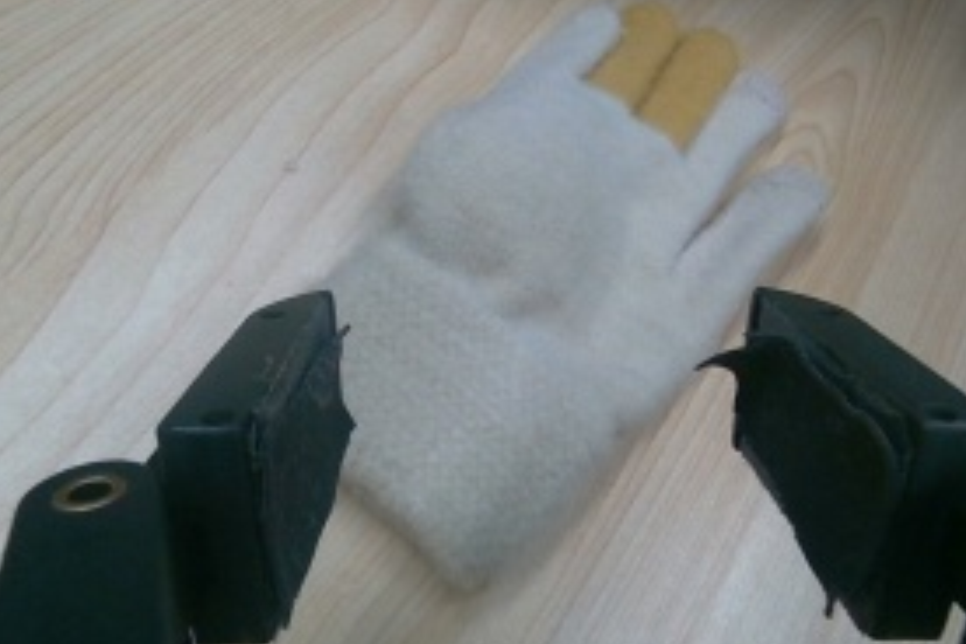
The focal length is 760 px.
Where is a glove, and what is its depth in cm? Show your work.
Position in the image: (544, 281)
Edges: (409, 157), (678, 387)
Size in the image = √((678 - 409)² + (387 - 157)²) = 354 px
Actual size ≈ 8.9 cm
Distance = focal length × actual size / size in the image = 760 × 8.9 / 354 = 19.1 cm
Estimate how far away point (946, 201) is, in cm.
25.0
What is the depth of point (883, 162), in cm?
25.4
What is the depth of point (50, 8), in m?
0.22
